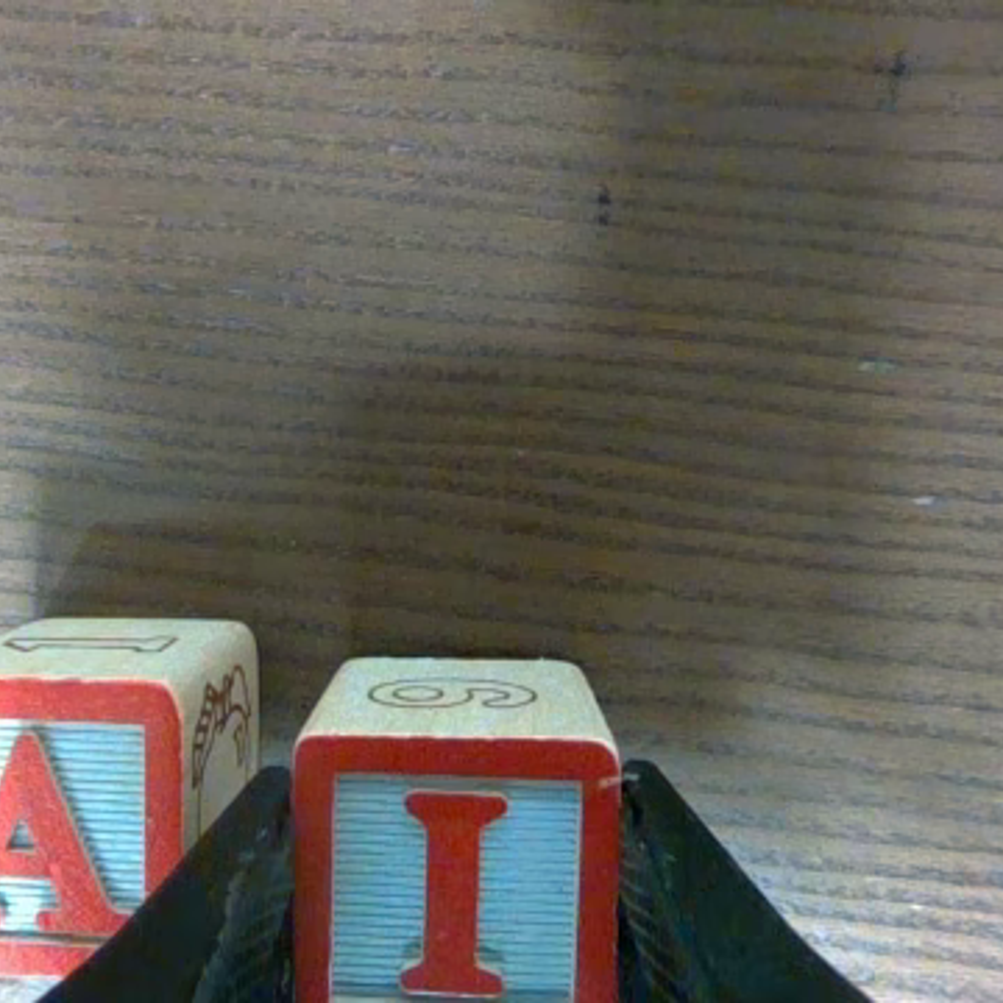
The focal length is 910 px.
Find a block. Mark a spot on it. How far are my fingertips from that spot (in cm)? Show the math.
Where the fingertips would meet: pixel (426, 823), depth ≈ 9.5 cm
Block: pixel (458, 762), depth ≈ 8.2 cm
Forward = object depth - fingertip depth = 8.2 - 9.5 = -1.3 cm
Right of the fingertips ≈ 0.3 cm
Down from the fingertips ≈ -1.0 cm
Distance = sqrt(forward^2 + right^2 + down^2) = sqrt((-1.3)^2 + 0.3^2 + (-1.0)^2) = 1.7 cm
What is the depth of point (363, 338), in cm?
11.3
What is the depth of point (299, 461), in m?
0.115
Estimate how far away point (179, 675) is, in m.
0.091
